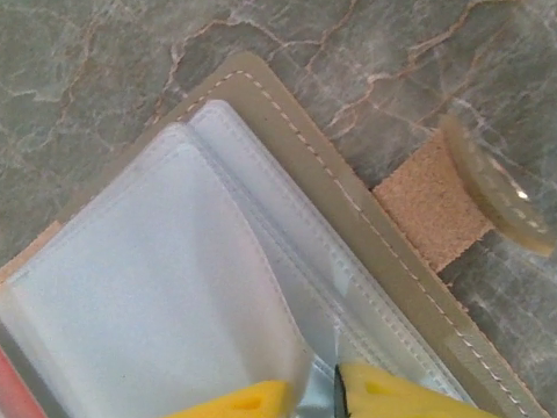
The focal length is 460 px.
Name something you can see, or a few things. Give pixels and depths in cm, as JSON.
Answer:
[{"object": "red credit card", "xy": [11, 388], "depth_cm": 10.5}, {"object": "olive-tan card holder", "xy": [289, 144], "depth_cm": 9.9}]

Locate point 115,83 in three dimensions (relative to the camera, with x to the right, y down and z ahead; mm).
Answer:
(-37, -29, 107)

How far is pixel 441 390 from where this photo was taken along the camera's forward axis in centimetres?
9.2

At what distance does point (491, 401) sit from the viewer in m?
0.092

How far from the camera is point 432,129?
93mm

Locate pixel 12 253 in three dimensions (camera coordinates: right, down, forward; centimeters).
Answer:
(-6.4, 1.1, 11.3)

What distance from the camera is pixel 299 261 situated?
0.089 metres

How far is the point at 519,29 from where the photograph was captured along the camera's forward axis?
3.53 inches

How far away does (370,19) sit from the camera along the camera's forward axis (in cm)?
9.6

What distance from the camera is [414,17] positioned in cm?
9.4

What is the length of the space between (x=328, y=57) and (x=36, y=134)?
0.071 metres

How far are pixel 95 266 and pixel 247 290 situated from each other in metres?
0.033

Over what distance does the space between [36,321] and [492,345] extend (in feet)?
0.321

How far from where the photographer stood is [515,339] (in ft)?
0.298

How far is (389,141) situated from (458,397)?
0.056m
